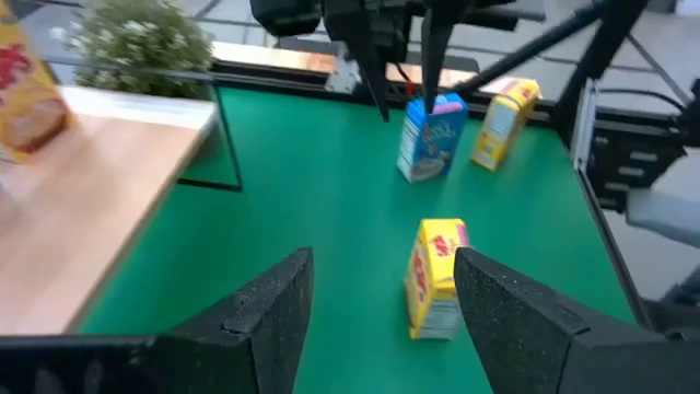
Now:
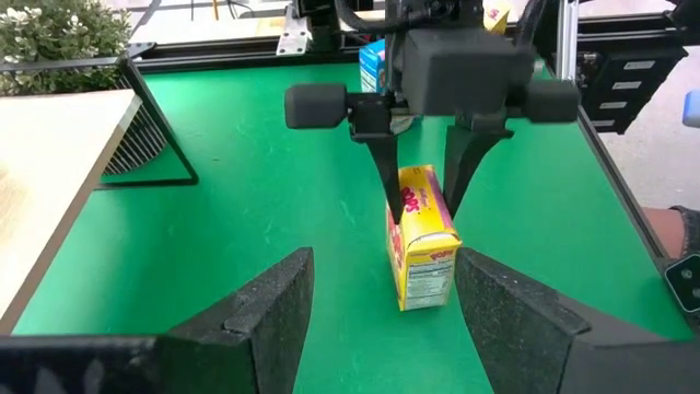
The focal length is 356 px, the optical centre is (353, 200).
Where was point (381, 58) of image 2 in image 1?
[423, 112]
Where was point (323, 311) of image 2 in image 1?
[343, 326]
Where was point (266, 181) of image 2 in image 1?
[303, 200]
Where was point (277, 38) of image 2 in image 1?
[327, 75]
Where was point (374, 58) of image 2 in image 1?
[419, 111]
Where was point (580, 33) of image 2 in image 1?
[596, 119]
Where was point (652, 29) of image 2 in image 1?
[657, 126]
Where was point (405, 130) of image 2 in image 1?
[432, 178]
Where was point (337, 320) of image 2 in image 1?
[355, 336]
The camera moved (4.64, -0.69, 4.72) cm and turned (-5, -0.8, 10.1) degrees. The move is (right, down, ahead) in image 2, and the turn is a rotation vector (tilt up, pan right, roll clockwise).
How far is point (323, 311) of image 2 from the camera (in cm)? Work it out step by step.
Same point in image 1: (343, 326)
Lens distortion: small
Without the rotation = (343, 326) rotated by (5, 0.8, -10.1) degrees = (367, 292)
Parallax in x = 367 - 323 = 44 px
Pixels from centre = 367 - 353 = 14 px
Depth = (focal length * move right - pixels from centre * move ahead) / parallax = (356 * 4.64 - 14 * 4.72) / 44 = (1651.84 - 66.08) / 44 = 1585.76 / 44 = 36.0 cm
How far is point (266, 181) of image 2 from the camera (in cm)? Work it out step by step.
Same point in image 1: (303, 200)
Lens distortion: small
Without the rotation = (303, 200) rotated by (5, 0.8, -10.1) degrees = (306, 177)
Parallax in x = 306 - 266 = 40 px
Pixels from centre = 306 - 353 = -47 px
Depth = (focal length * move right - pixels from centre * move ahead) / parallax = (356 * 4.64 - (-47) * 4.72) / 40 = (1651.84 - (-221.84)) / 40 = 1873.68 / 40 = 46.8 cm
